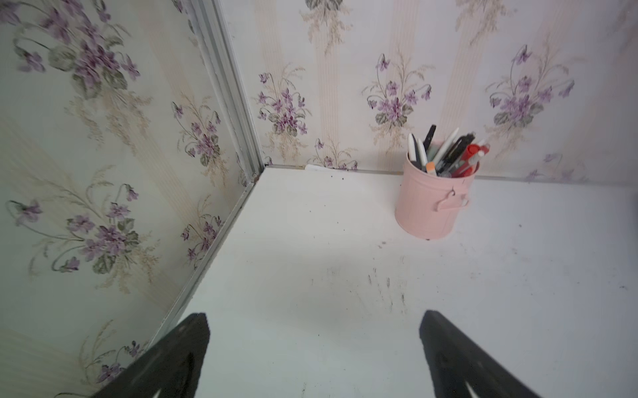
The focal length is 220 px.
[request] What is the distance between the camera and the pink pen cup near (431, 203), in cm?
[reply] 30.6 cm
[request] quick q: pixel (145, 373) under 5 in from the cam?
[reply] Yes
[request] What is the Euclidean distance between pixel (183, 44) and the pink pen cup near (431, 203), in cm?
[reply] 44.5 cm
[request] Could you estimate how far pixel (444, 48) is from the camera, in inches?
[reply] 13.9 in
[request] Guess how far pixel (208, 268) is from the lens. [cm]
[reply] 36.3 cm
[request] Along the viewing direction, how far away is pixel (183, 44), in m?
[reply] 0.360 m
